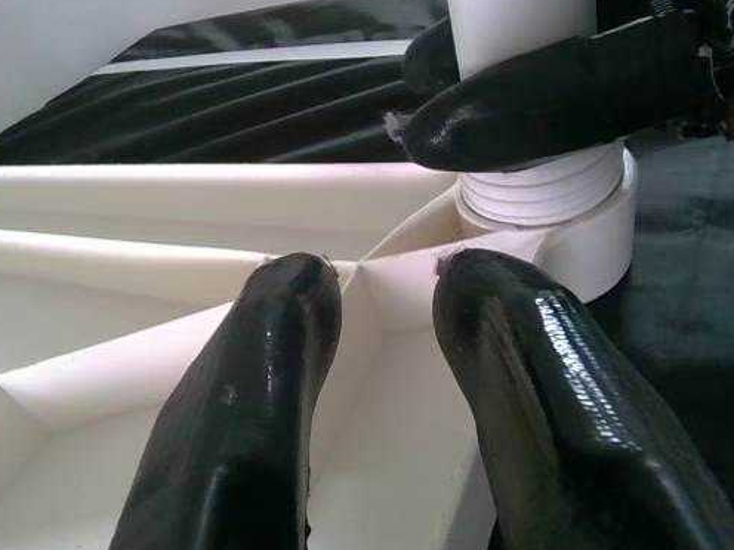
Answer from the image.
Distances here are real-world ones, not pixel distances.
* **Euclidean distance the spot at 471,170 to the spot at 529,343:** 9.7 centimetres
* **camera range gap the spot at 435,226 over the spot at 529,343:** 11.9 centimetres
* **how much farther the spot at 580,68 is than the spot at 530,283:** 6.3 centimetres
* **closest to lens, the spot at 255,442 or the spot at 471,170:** The spot at 255,442
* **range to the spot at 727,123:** 14.4 centimetres
